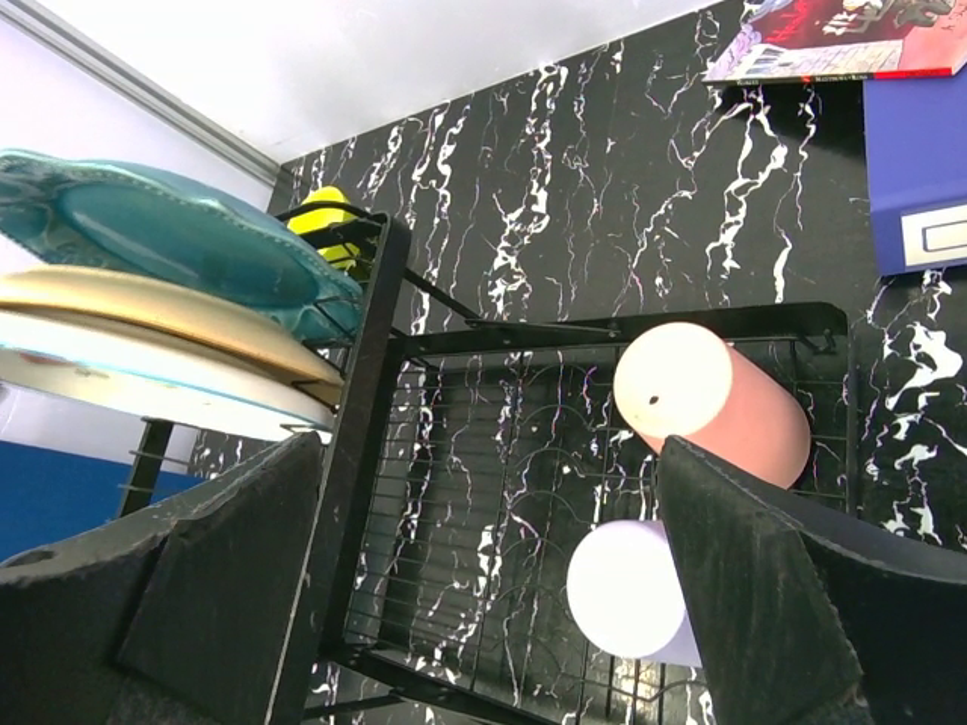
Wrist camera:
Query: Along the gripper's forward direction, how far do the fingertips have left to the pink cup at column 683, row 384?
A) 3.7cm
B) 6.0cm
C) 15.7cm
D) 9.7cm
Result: D
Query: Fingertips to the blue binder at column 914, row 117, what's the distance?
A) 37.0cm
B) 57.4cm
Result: A
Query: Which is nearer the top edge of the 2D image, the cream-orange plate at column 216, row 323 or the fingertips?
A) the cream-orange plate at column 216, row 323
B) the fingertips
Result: A
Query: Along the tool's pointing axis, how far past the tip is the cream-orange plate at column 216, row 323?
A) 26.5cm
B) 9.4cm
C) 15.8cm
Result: B
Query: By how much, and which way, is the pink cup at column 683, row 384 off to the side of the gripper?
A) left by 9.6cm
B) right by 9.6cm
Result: B
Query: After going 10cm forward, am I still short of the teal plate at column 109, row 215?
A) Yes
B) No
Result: A
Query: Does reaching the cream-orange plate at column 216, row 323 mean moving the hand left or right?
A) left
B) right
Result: A
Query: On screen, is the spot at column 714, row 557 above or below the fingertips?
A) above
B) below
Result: B
